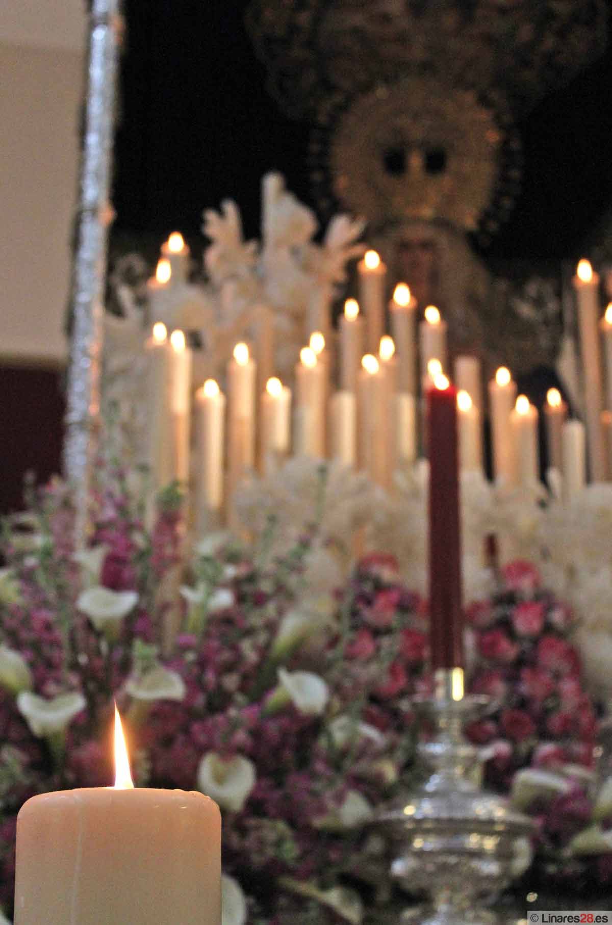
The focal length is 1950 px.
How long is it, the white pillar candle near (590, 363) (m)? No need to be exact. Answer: 0.33 m end to end.
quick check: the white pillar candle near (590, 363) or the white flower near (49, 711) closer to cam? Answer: The white flower is nearer.
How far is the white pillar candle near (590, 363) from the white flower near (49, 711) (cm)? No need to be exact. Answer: Straight line: 121 cm.
